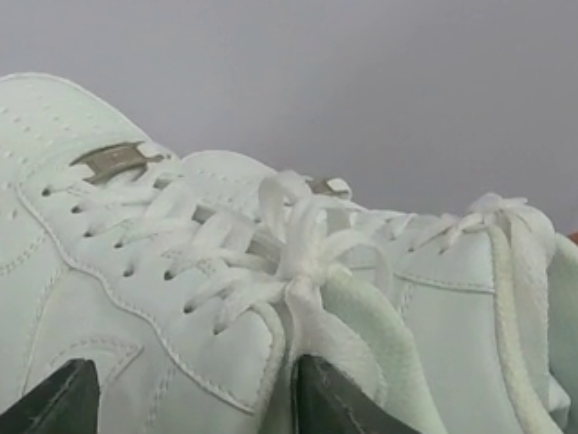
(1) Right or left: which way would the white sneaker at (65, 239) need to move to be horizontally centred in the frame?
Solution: right
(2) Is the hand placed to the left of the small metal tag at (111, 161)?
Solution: no
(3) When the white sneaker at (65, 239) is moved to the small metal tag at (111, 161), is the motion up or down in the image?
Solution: up
